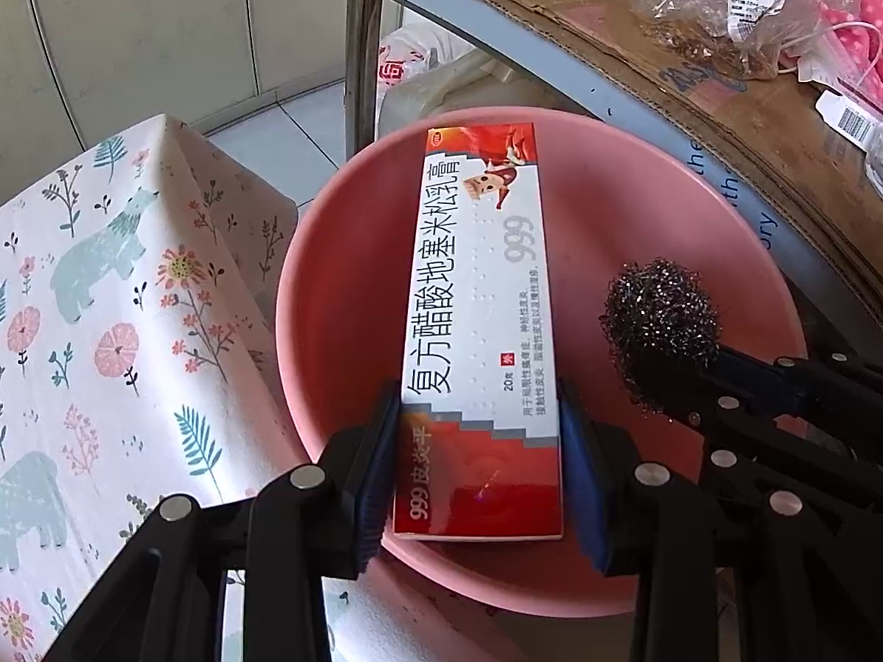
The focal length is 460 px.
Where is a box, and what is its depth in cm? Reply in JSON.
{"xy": [478, 434], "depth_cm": 10.4}
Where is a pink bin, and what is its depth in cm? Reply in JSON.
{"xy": [618, 204], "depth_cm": 25.0}
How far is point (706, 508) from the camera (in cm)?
6.6
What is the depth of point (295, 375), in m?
0.126
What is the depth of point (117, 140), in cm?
16.4
